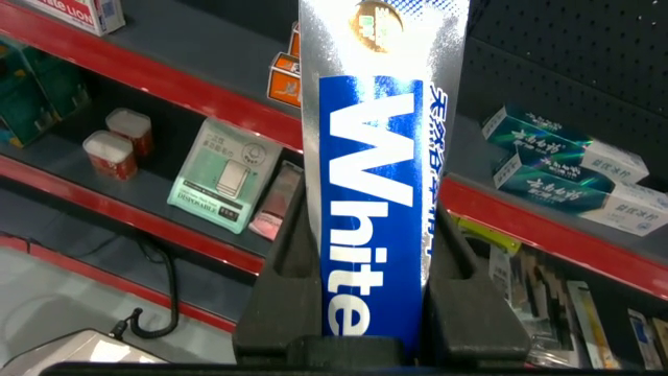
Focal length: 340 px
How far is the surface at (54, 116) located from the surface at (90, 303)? Best guess: 57.6cm.
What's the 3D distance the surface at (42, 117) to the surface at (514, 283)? They're about 111.6cm apart.
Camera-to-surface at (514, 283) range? Estimated at 77.6cm.
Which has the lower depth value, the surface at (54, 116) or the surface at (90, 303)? The surface at (54, 116) is closest.
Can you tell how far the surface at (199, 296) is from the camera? Maybe 104.6cm.
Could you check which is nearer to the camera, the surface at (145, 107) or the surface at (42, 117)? Looks like the surface at (42, 117).
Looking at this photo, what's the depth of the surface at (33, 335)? Maybe 96.9cm.
